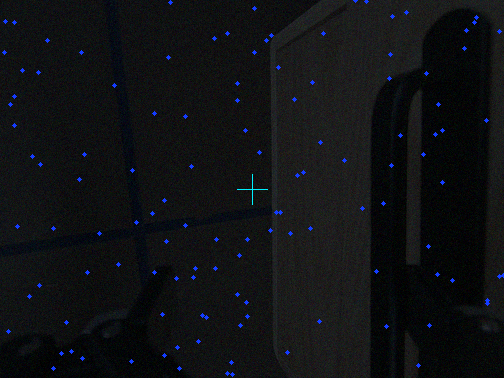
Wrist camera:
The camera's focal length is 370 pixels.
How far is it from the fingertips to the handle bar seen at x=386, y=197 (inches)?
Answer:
About 2.2 inches.
